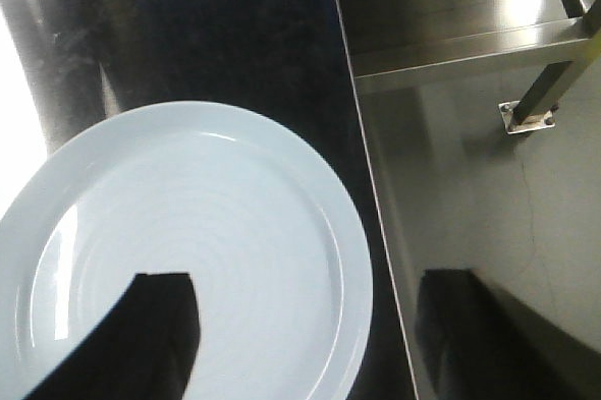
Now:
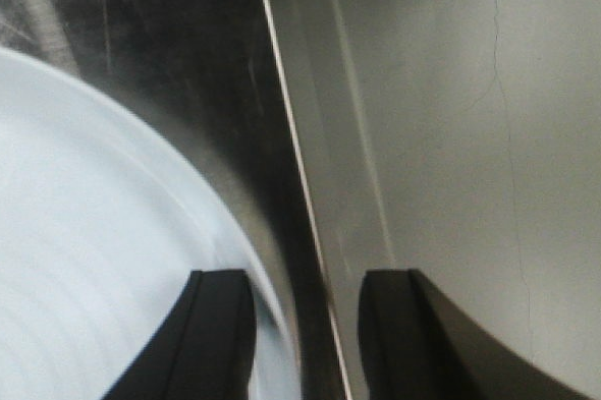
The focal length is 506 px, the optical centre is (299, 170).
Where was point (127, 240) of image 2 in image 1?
[285, 210]
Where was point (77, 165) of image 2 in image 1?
[265, 174]
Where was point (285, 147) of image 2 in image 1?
[364, 168]
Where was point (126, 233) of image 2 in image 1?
[285, 207]
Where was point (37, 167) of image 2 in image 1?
[246, 175]
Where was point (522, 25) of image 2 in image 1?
[554, 208]
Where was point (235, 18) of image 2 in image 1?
[342, 114]
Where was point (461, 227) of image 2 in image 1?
out of view
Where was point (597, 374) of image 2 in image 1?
out of view
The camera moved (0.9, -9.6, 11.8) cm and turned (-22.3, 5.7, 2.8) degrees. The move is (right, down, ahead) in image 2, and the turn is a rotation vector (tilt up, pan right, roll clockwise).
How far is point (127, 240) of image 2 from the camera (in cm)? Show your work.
In image 1: (285, 210)
Lens distortion: small
Corrected for the turn = (285, 210) rotated by (22.3, -5.7, -2.8) degrees = (229, 9)
Parallax in y = 9 − 240 = -231 px
Pixels from centre = 9 − 170 = -161 px
Depth = (focal length × move down − pixels from centre × move ahead) / parallax = (506 × (-9.6) − (-161) × 11.8) / (-231) = (-4857.6 − (-1899.8)) / (-231) = -2957.8 / (-231) = 12.8 cm
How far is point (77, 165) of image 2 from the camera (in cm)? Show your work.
In image 1: (265, 174)
Lens distortion: small
Corrected for the turn = (265, 174) rotated by (22.3, -5.7, -2.8) degrees = (204, -31)
Parallax in y = -31 − 165 = -196 px
Pixels from centre = -31 − 170 = -201 px
Depth = (focal length × move down − pixels from centre × move ahead) / parallax = (506 × (-9.6) − (-201) × 11.8) / (-196) = (-4857.6 − (-2371.8)) / (-196) = -2485.8 / (-196) = 12.7 cm
